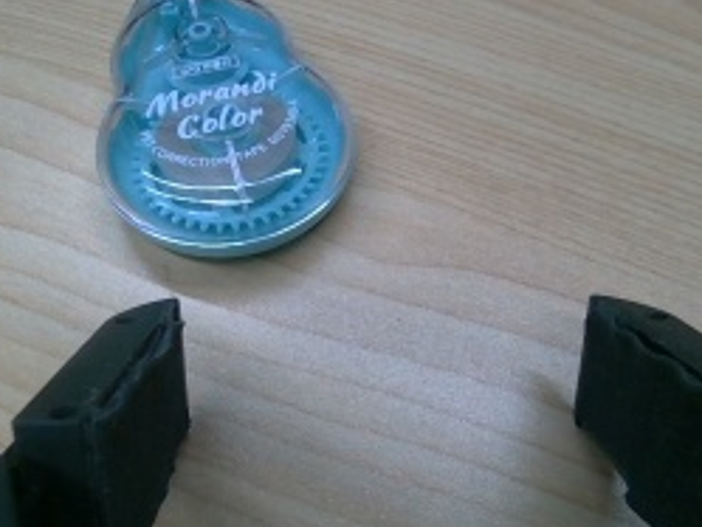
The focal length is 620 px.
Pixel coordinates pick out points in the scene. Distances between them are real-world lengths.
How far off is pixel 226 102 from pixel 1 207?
5.4cm

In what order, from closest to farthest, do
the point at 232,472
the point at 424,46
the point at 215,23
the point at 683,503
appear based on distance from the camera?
the point at 683,503
the point at 232,472
the point at 215,23
the point at 424,46

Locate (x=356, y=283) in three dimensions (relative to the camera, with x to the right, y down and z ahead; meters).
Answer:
(0.001, 0.004, 0.121)

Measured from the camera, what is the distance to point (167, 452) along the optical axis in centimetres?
7.9

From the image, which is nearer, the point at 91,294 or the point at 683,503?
the point at 683,503

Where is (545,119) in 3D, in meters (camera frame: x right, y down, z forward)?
(0.045, -0.034, 0.147)

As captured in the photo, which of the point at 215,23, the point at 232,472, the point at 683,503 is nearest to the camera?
the point at 683,503

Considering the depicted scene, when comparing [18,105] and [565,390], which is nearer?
[565,390]

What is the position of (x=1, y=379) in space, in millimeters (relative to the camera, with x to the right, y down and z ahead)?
(-64, 21, 108)

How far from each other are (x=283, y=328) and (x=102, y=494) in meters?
0.058

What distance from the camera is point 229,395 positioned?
0.352ft

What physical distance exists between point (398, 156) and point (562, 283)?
1.77 inches

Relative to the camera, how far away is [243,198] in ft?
0.379

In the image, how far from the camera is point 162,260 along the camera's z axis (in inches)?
4.80

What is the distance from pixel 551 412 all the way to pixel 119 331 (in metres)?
0.074

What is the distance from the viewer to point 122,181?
0.120 metres

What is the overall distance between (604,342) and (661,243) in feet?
0.181

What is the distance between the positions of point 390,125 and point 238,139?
0.136 feet

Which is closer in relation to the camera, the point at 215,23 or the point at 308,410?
the point at 308,410

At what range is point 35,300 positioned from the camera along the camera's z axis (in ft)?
0.382

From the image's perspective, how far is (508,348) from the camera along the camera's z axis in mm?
115

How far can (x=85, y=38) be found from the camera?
15.8cm

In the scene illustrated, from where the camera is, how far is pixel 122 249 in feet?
0.405
